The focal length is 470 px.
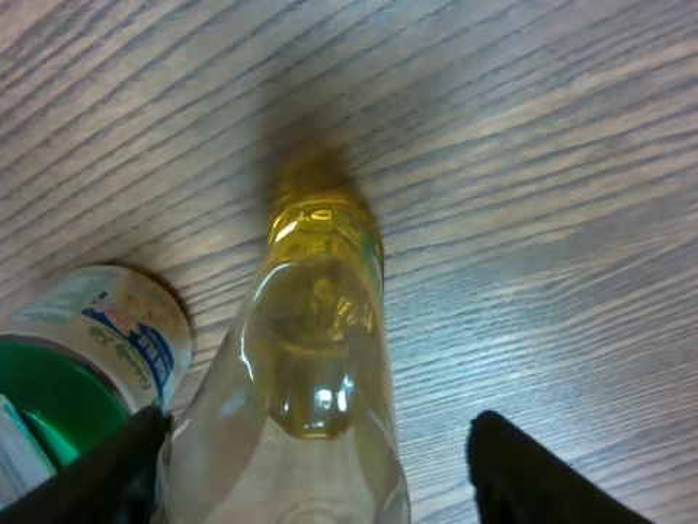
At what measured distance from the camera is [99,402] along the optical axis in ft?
0.450

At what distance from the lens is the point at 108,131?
174mm

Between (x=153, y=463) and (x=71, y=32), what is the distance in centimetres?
15.6

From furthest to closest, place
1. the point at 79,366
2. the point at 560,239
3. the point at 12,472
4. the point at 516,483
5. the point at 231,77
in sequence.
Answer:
the point at 560,239
the point at 231,77
the point at 79,366
the point at 12,472
the point at 516,483

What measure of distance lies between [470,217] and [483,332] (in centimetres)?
5.2

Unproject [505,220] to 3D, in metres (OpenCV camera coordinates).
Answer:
(0.060, -0.016, 0.184)

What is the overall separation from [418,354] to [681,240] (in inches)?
4.42

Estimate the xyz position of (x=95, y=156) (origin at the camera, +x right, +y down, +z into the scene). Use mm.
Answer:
(-98, -41, 178)

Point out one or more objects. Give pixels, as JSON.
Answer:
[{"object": "bottle", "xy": [317, 335]}]

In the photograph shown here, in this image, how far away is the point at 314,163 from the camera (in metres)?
0.177

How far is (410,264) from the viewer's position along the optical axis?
19.2 cm

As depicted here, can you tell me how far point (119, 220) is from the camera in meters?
0.188

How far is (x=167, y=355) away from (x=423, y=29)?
149mm

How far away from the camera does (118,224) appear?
0.188m

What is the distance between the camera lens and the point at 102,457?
0.222 feet

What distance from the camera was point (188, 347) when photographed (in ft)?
0.658

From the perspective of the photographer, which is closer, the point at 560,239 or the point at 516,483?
the point at 516,483

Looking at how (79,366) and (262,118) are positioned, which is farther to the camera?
(262,118)
